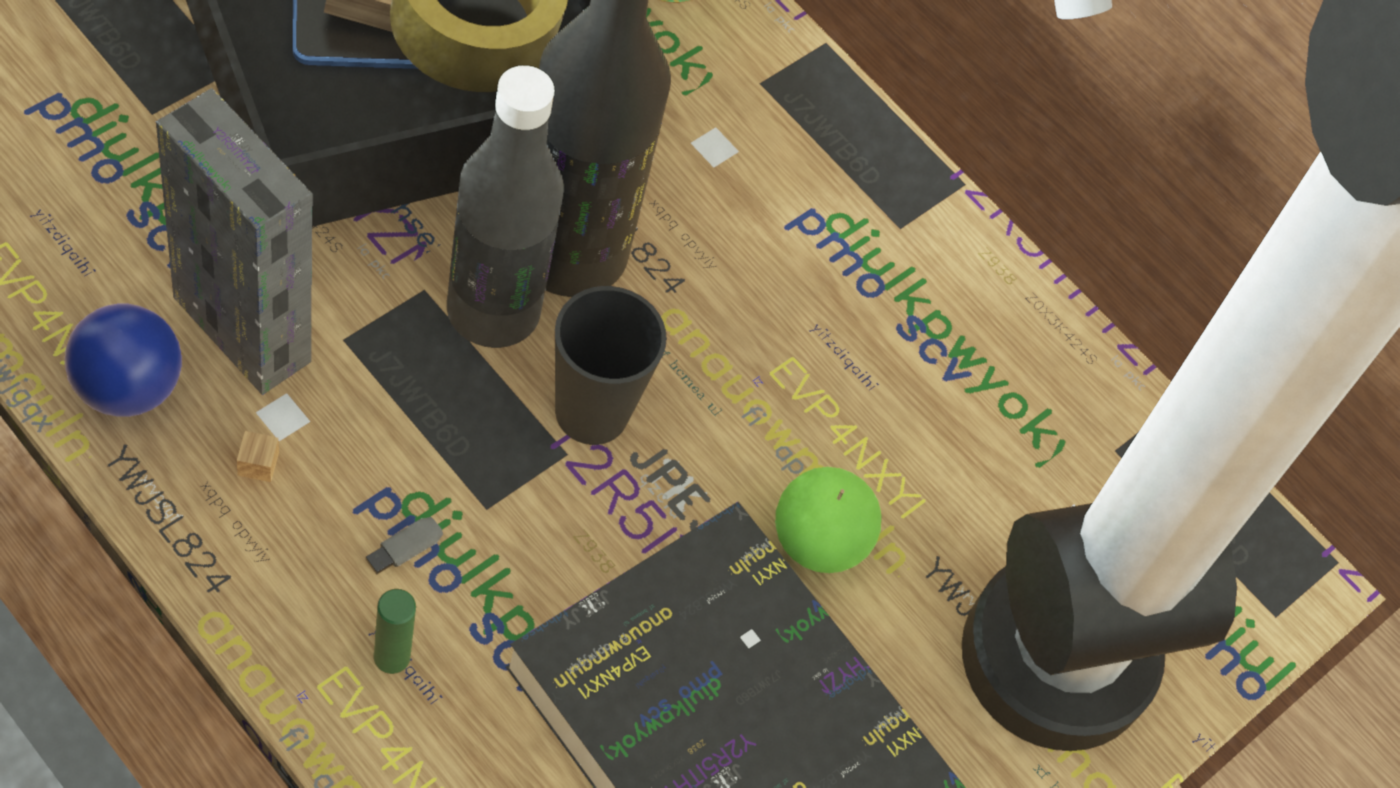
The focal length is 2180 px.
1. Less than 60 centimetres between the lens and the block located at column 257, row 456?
No
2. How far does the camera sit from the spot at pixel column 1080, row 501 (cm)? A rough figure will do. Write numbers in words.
One hundred thirty-eight centimetres
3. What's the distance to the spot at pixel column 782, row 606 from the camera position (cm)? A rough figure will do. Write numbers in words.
One hundred twenty-seven centimetres
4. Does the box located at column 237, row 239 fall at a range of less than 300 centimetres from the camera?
Yes
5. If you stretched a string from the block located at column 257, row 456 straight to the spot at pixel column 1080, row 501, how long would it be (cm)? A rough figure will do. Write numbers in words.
Fifty-one centimetres
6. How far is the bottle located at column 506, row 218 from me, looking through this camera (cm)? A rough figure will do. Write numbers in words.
One hundred twenty-four centimetres
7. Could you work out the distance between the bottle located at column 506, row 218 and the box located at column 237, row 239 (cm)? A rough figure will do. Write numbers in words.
Fifteen centimetres
